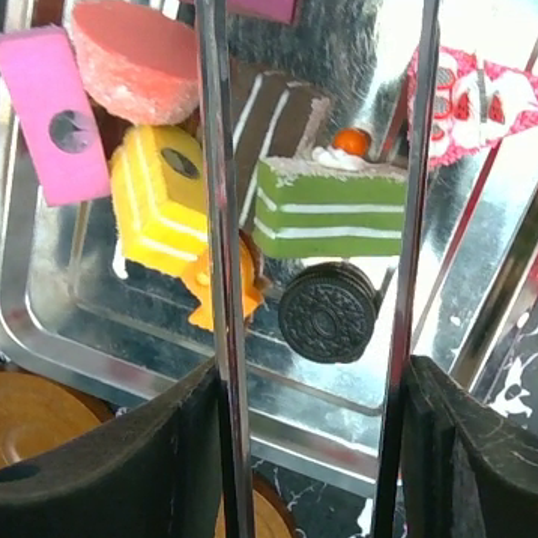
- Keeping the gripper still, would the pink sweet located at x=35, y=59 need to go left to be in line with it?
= no
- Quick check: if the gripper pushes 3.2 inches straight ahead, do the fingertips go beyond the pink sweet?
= no
